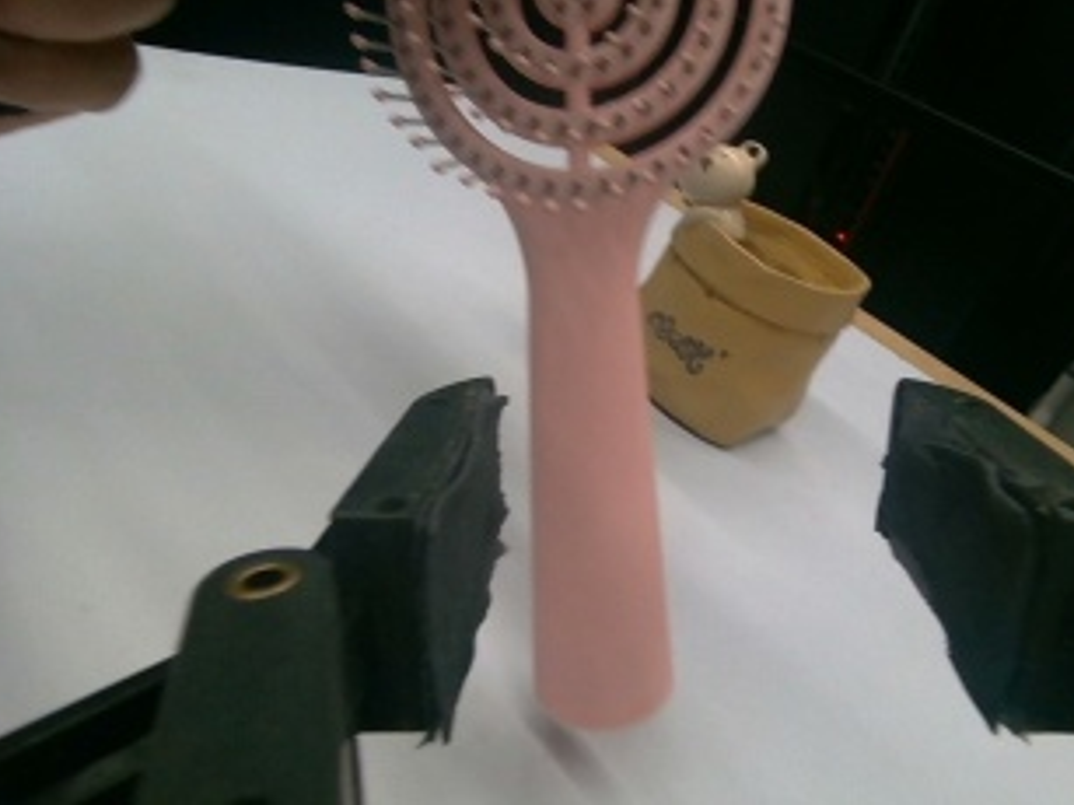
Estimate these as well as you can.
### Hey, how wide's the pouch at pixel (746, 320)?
~7.2cm

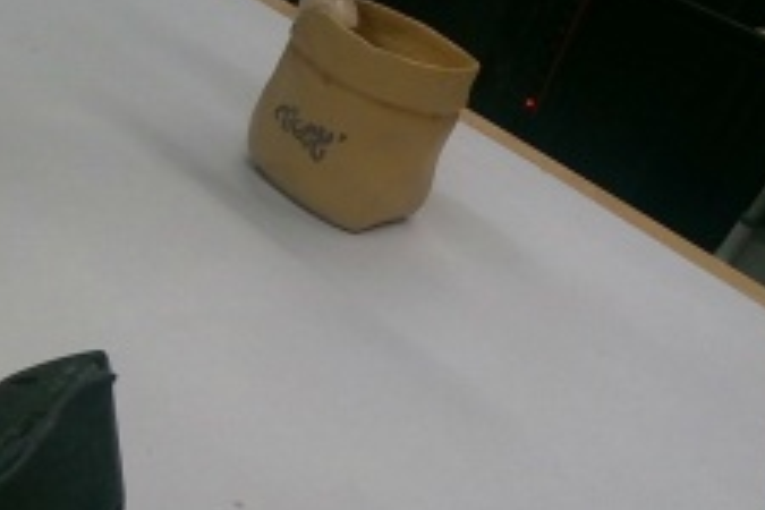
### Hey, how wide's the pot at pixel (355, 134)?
~7.5cm

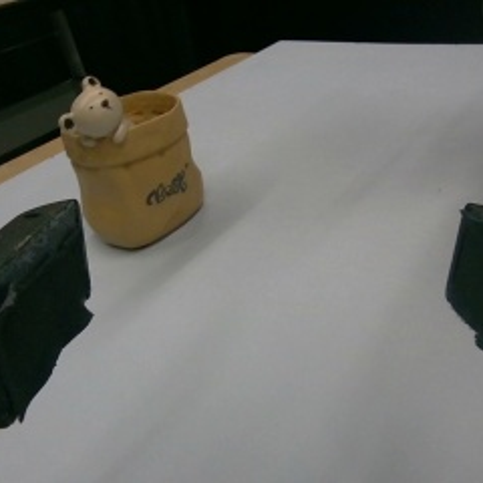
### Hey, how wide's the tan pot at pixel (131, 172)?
~7.2cm

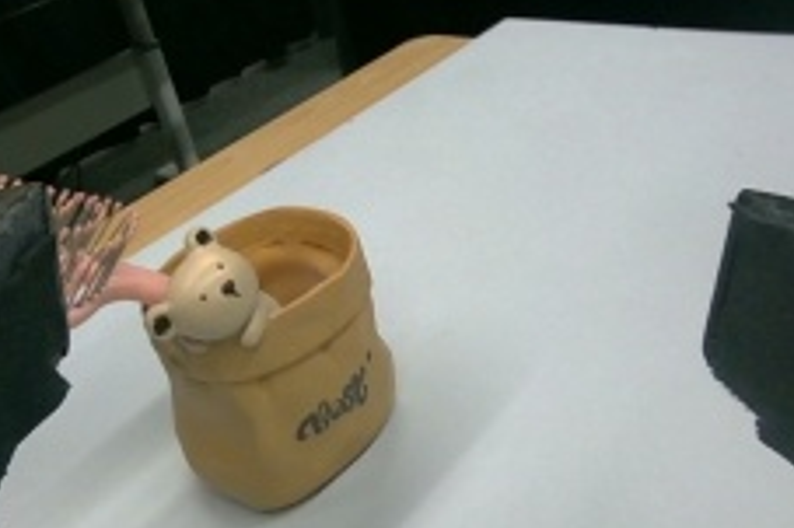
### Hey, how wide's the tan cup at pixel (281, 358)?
~7.4cm

